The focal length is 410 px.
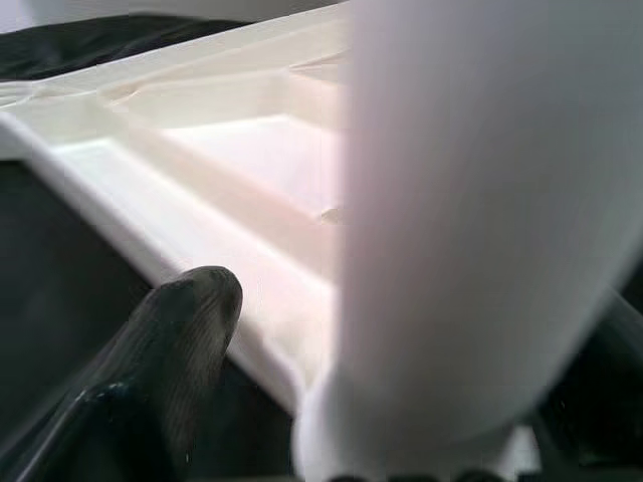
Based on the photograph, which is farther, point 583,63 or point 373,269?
point 373,269

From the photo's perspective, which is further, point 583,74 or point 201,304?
point 201,304

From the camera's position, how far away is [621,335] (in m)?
0.062

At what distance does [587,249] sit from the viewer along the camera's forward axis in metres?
0.063

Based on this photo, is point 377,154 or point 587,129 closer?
point 587,129

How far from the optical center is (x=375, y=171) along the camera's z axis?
0.244 ft

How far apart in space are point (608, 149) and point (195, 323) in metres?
0.067

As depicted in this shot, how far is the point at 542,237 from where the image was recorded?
0.061 meters

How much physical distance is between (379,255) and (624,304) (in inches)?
1.62

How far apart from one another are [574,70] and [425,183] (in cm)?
2.3

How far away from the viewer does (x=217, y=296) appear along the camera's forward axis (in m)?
0.083

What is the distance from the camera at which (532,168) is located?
2.22 inches

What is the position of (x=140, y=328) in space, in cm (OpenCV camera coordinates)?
(-3.0, 1.5, 6.6)

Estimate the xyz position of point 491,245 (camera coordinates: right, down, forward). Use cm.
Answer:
(2.7, 0.1, 6.4)

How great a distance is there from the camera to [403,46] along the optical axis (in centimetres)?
6.3

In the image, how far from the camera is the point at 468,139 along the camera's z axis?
0.058 metres

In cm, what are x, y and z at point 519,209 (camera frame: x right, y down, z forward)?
(2.9, -0.4, 6.0)

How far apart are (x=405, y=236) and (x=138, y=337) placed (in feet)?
0.151

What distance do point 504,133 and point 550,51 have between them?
1.1cm

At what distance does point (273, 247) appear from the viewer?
15.9cm

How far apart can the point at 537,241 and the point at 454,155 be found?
1.8 centimetres
